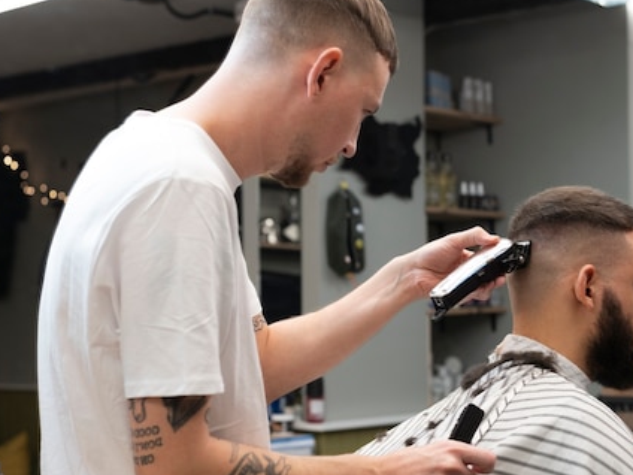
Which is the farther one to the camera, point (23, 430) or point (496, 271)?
point (23, 430)

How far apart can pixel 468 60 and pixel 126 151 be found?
5504 mm

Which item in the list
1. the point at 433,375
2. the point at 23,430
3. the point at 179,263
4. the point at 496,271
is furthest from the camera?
the point at 433,375

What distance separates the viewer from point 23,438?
5349mm

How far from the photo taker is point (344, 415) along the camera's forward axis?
550cm

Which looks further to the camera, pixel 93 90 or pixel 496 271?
pixel 93 90

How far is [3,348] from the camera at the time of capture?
5180 mm

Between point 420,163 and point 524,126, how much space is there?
2.72 feet

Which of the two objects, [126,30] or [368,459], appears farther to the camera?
[126,30]

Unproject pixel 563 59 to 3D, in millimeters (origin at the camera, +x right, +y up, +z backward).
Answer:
(1347, 972, -6249)

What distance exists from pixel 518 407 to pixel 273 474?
0.59 meters

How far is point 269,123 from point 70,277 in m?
0.32

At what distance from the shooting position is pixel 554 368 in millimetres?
1928

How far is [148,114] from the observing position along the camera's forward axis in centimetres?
146

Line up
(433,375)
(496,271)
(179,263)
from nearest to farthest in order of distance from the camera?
(179,263), (496,271), (433,375)

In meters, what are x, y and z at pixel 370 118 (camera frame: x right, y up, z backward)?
(0.27, 0.58, -5.61)

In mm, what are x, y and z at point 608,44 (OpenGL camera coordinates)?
(1553, 1028, -6100)

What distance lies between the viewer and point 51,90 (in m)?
5.71

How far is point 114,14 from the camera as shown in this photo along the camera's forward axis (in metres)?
5.81

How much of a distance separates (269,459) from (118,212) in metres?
0.33

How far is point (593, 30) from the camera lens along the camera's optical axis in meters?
6.15

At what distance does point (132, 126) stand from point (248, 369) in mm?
332

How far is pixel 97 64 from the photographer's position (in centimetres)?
601
